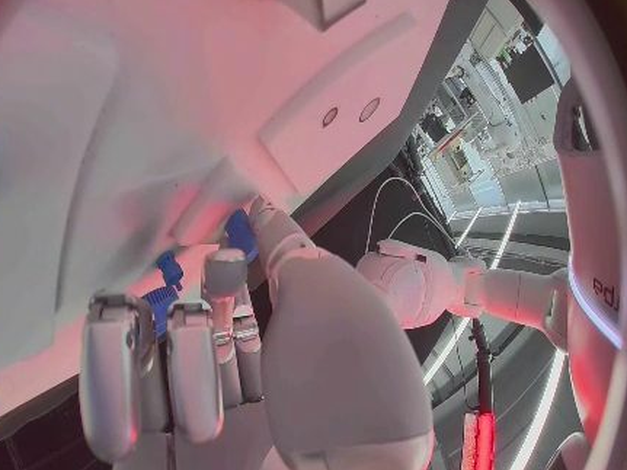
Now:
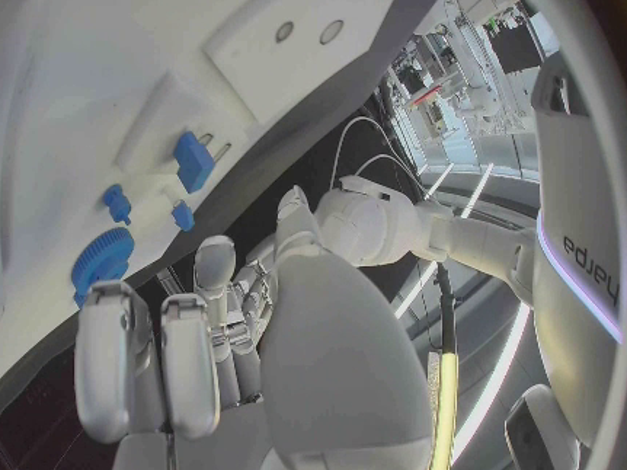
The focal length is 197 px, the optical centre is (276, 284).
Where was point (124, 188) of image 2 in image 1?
[176, 255]
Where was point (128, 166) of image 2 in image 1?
[183, 237]
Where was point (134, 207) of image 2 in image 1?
[185, 273]
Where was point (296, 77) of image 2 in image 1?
[334, 152]
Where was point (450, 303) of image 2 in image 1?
[486, 359]
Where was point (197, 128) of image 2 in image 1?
[247, 204]
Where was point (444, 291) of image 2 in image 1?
[480, 347]
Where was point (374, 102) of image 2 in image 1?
[402, 159]
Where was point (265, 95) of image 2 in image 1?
[307, 171]
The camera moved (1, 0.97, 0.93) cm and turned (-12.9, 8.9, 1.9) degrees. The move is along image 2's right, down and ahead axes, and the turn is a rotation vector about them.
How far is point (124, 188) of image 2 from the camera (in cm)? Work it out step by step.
Match in image 1: (176, 255)
Lens distortion: too large to triangulate
Estimated depth ≈ 10.8 cm
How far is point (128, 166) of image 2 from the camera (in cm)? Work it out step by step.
Match in image 1: (183, 237)
Lens distortion: too large to triangulate
Estimated depth ≈ 8.9 cm
